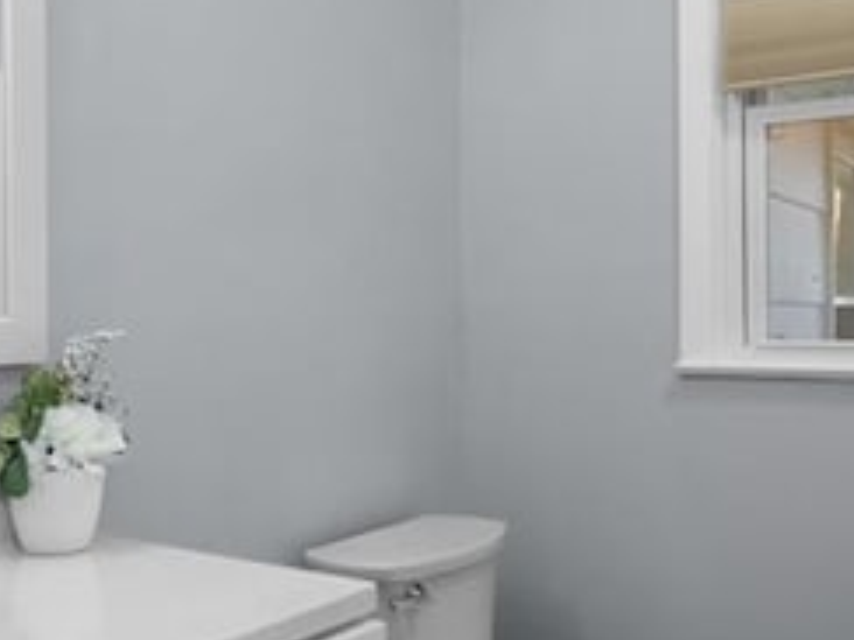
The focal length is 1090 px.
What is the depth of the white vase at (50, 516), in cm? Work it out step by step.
Edges: (6, 507), (103, 507)
Real size ≈ 11.8 cm
Size in the image = 103 - 6 = 97 px
Distance = focal length × real size / size in the image = 1090 × 11.8 / 97 = 132.6 cm
